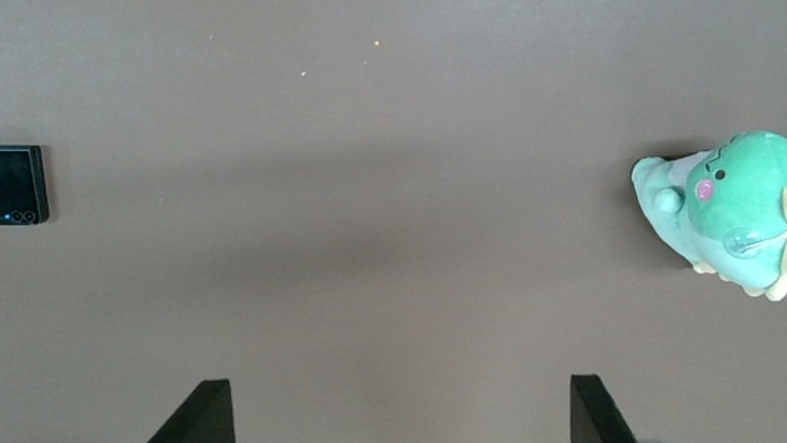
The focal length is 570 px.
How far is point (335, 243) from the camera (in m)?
0.612
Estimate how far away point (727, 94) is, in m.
0.574
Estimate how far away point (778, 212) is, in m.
0.416
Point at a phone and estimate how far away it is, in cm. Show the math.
Position in the image: (5, 184)
Endpoints: (5, 145), (5, 224)
Size in pixels = 224 - 145 = 79 px
Physical size: about 8.5 cm
Depth = focal length * physical size / size in pixels = 570 * 8.5 / 79 = 61.3 cm
